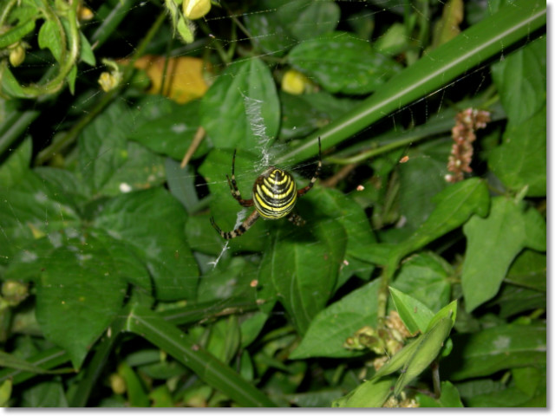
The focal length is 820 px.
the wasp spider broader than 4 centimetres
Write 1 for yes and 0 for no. 0
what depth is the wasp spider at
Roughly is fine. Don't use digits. twenty-two centimetres
